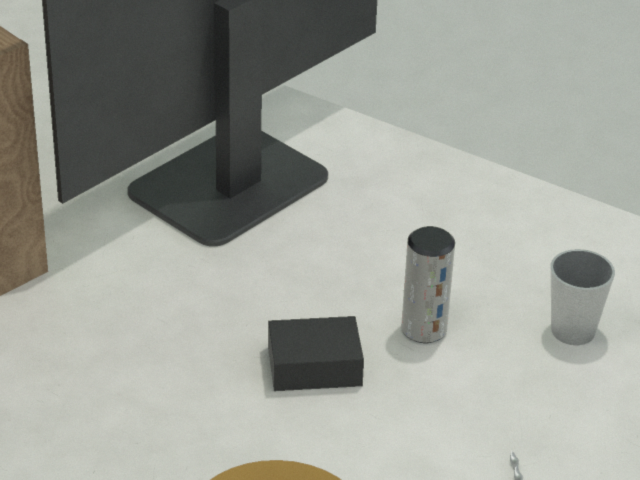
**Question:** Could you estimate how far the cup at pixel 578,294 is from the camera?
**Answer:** It's about 1.94m away.

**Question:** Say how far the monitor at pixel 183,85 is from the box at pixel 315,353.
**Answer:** Close to 0.37m.

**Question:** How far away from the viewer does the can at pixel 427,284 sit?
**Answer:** Roughly 1.94m.

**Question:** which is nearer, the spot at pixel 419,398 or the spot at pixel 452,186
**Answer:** The spot at pixel 419,398 is closer to the camera.

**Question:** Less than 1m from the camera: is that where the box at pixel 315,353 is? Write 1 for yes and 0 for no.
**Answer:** 0

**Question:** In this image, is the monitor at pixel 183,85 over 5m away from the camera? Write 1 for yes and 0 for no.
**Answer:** 0

